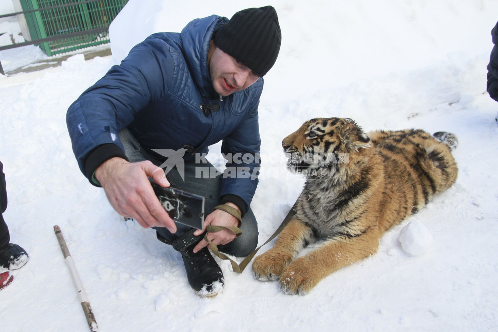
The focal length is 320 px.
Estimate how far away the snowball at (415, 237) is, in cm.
231.1
